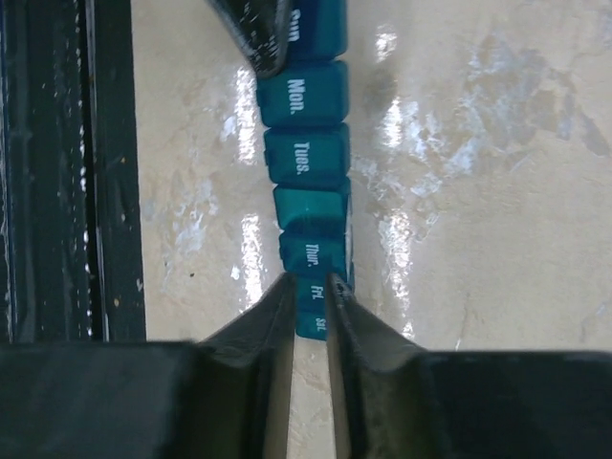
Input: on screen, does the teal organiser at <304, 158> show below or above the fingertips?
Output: above
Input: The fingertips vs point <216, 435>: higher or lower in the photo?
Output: higher
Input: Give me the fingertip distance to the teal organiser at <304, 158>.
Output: 6.1 cm
